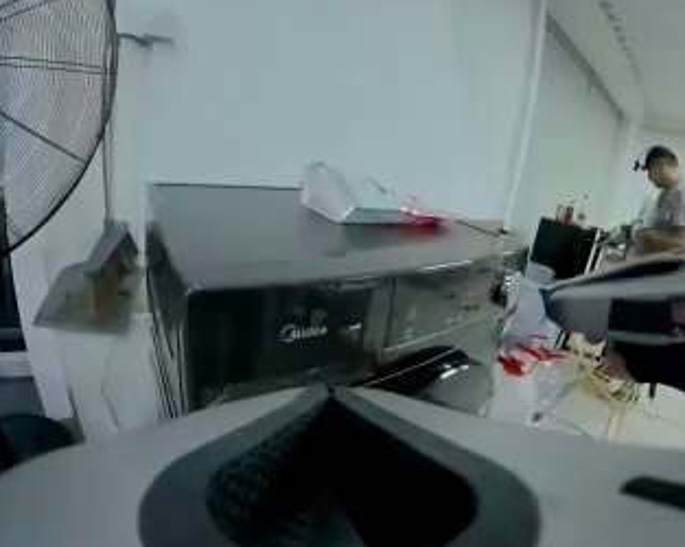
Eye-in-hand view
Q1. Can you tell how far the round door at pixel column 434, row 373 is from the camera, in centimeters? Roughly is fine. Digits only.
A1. 44

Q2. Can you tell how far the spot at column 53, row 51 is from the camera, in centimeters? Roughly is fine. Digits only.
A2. 52

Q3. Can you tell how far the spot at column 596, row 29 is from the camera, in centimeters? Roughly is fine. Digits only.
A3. 209

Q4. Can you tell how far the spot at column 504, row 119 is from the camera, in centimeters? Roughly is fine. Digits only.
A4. 167

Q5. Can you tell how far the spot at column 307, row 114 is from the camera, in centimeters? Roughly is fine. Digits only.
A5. 100

